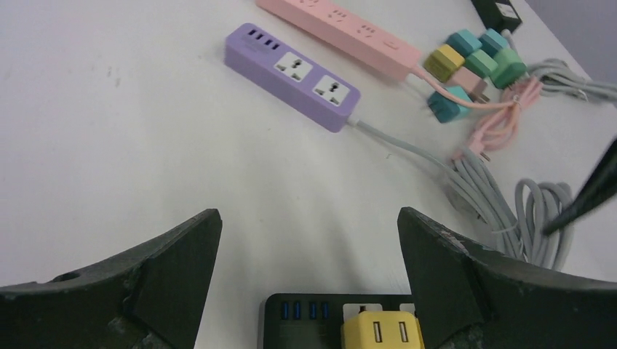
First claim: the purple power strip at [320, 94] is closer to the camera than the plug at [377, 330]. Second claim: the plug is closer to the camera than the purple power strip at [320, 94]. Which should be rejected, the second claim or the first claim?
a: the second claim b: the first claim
b
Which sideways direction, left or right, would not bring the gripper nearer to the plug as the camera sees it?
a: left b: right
a
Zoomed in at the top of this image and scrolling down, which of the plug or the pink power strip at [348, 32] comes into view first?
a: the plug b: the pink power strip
b
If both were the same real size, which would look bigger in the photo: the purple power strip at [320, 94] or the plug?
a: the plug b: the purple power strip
a
